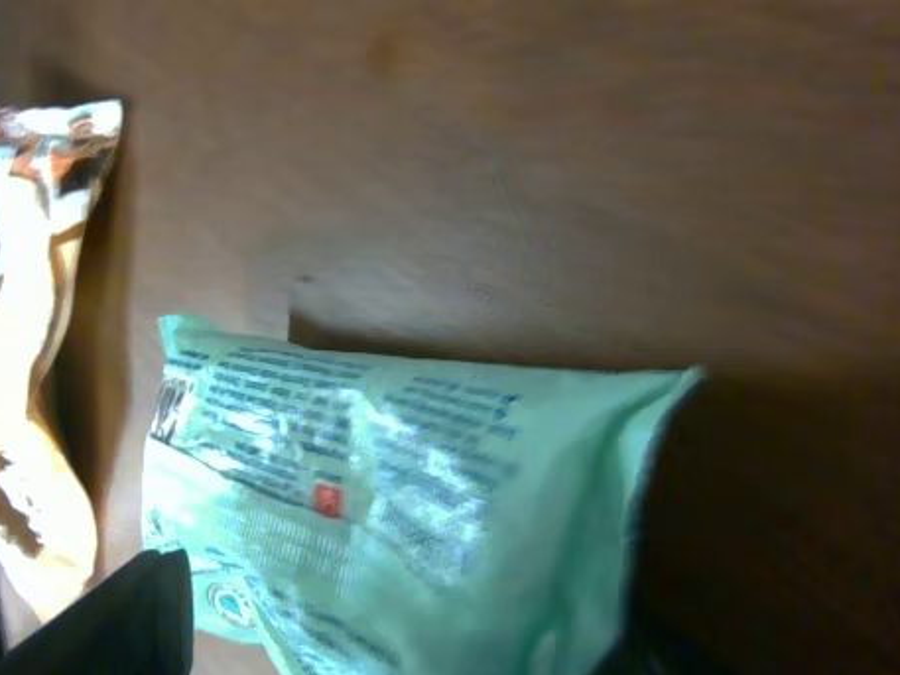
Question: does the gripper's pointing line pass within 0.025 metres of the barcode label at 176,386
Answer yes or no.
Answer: No

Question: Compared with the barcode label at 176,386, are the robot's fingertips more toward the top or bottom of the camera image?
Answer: Bottom

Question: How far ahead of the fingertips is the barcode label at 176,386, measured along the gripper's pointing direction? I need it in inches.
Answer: 1.7

